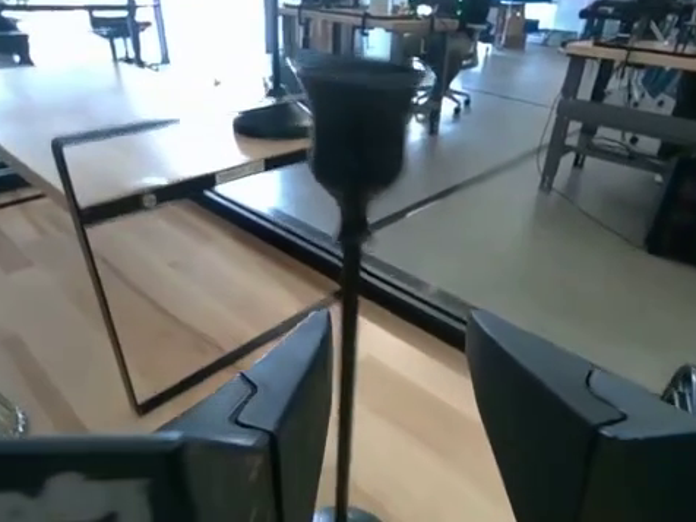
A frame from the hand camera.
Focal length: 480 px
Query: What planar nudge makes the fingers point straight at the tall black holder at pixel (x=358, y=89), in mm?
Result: left 12 / up 53
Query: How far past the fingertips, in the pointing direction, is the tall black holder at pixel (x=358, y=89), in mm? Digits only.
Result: 14
